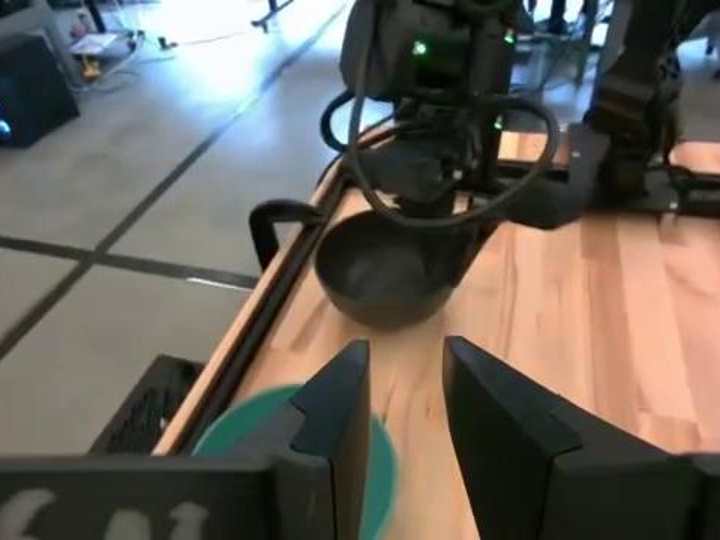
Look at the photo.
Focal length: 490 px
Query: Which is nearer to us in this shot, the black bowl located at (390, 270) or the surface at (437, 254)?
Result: The surface at (437, 254).
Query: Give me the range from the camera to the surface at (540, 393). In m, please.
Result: Approximately 0.076 m.
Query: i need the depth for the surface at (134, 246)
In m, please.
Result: Approximately 2.019 m.
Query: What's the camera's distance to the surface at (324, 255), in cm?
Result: Approximately 51.5 cm.
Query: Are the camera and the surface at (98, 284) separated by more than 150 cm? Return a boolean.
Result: True
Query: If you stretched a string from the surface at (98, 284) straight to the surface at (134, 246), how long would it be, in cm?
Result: Approximately 22.9 cm.
